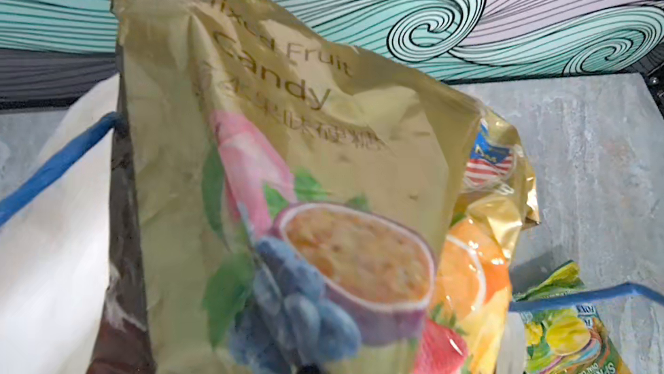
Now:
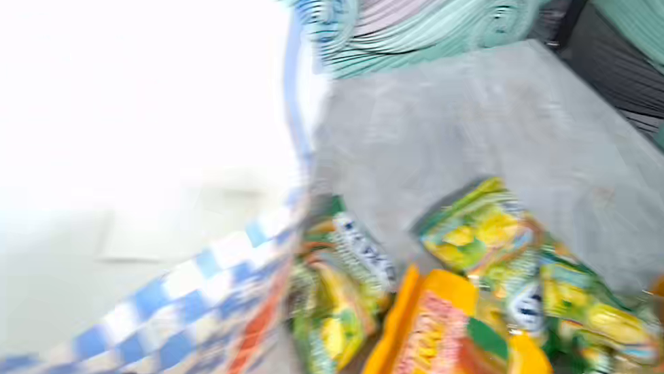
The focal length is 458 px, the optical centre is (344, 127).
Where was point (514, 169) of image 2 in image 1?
[588, 246]
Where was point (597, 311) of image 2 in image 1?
out of view
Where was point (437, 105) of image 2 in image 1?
[524, 145]
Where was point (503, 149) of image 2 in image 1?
[582, 218]
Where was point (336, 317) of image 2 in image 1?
out of view
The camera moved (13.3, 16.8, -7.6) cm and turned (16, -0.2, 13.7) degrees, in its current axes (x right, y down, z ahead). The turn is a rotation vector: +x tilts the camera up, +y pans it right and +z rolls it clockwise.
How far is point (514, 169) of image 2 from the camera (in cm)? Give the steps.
Match in image 1: (588, 246)
Lens distortion: small, but non-square pixels can throw off triangulation
Estimated depth ≈ 61.8 cm
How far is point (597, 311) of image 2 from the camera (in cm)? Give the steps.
Match in image 1: out of view, so can't triangulate
Estimated depth ≈ 43.6 cm
